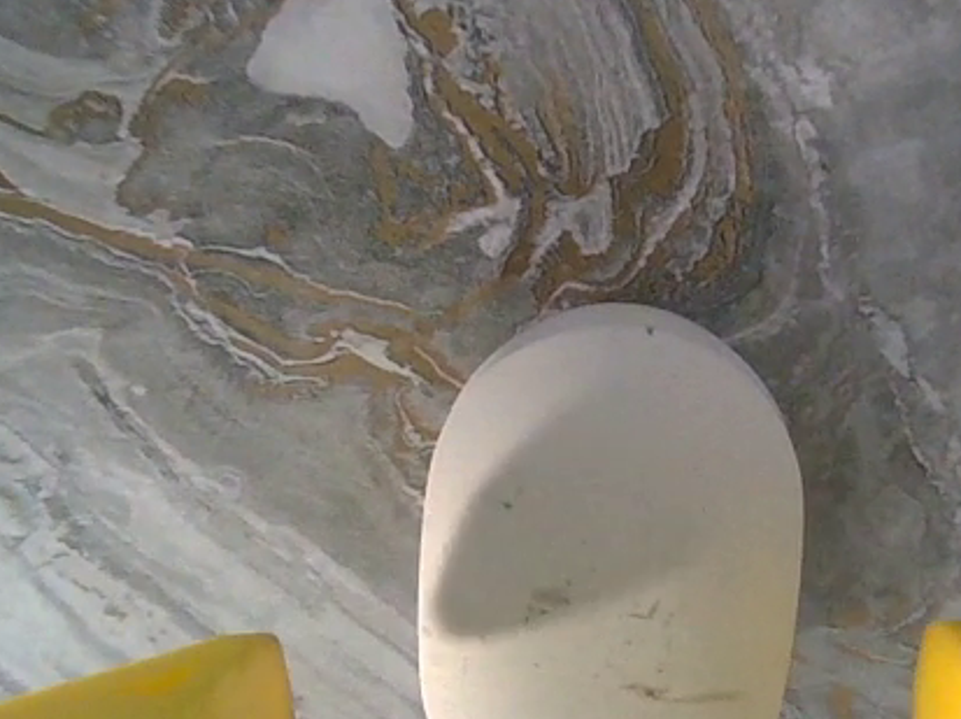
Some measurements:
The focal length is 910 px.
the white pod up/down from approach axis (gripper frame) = Up by 0.4 in
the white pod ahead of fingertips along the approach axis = 0.4 in
